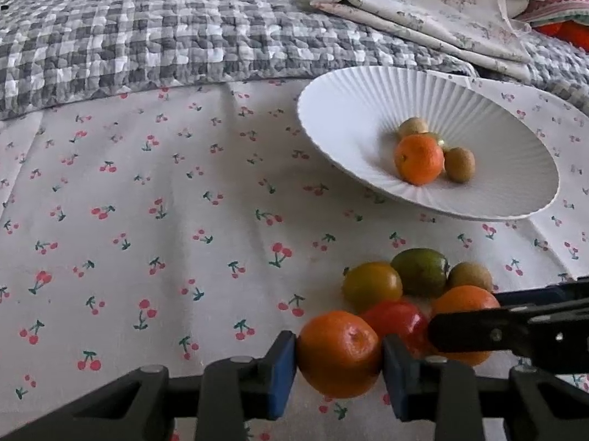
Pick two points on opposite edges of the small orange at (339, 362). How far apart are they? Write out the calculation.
True size ≈ 3.2 cm
Edges: (339, 310), (339, 399)
Size in pixels = 399 - 310 = 89 px
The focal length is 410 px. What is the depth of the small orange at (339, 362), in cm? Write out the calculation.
Distance = focal length * true size / size in pixels = 410 * 3.2 / 89 = 14.7 cm
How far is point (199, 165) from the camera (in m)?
0.282
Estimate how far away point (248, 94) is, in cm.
35.7
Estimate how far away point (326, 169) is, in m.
0.307
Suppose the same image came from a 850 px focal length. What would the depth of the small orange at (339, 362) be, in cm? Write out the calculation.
Distance = focal length * true size / size in pixels = 850 * 3.2 / 89 = 30.6 cm
